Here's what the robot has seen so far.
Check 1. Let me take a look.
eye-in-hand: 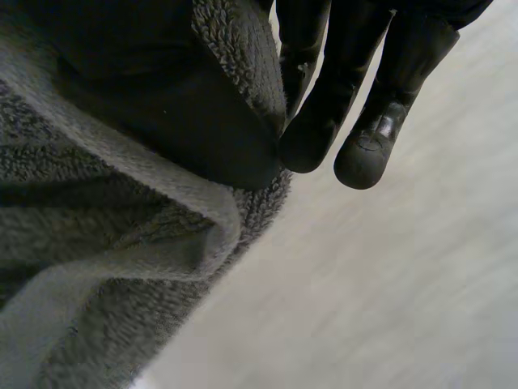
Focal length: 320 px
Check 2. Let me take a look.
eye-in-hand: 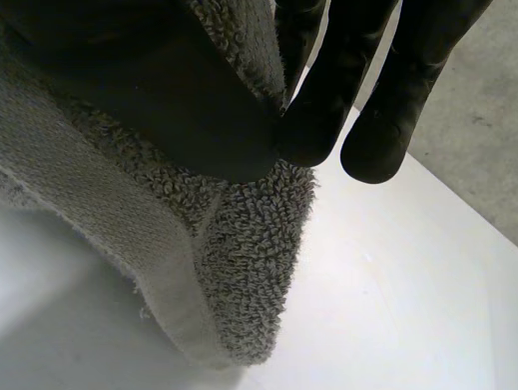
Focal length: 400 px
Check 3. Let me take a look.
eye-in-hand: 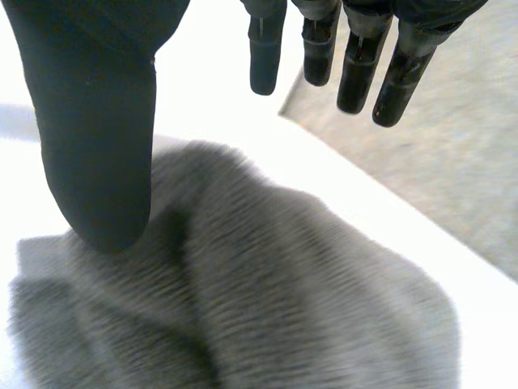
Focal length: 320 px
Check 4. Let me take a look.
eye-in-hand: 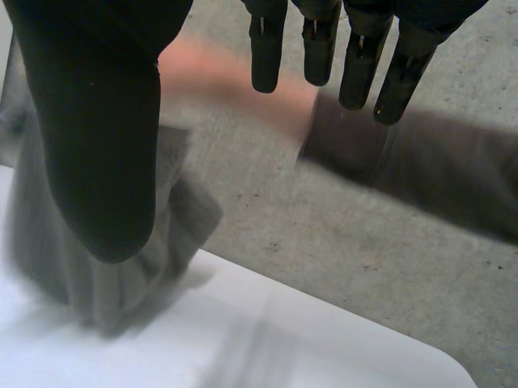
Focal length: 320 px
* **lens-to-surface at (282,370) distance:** 45.3 centimetres
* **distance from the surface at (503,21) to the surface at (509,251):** 43.8 centimetres
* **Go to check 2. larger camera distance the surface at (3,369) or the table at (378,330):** the table at (378,330)
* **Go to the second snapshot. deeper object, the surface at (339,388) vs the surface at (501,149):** the surface at (501,149)
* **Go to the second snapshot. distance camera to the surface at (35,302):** 17.7 centimetres
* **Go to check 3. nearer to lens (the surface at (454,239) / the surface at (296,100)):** the surface at (454,239)
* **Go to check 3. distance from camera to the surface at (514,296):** 48.3 centimetres
